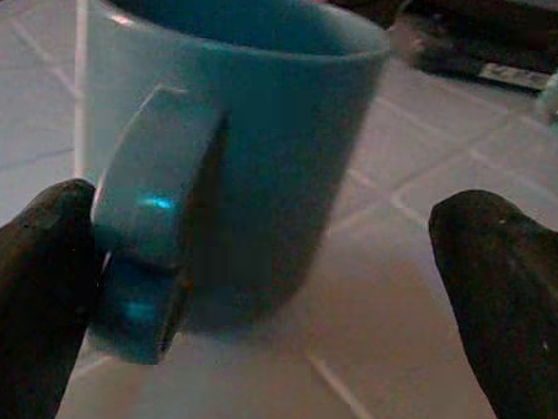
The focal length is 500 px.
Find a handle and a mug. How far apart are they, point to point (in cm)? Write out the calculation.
Handle: pixel (154, 188), depth ≈ 8.0 cm
Mug: pixel (227, 90), depth ≈ 10.0 cm
Difference across the image ≈ 2.3 cm
Depth difference = 10.0 − 8.0 = 2.0 cm
Total distance = √(difference across the image² + depth difference²) = √(2.3² + 2.0²) = 3.0 cm
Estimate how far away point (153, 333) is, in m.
0.084
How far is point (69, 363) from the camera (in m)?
0.079
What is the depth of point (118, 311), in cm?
8.2
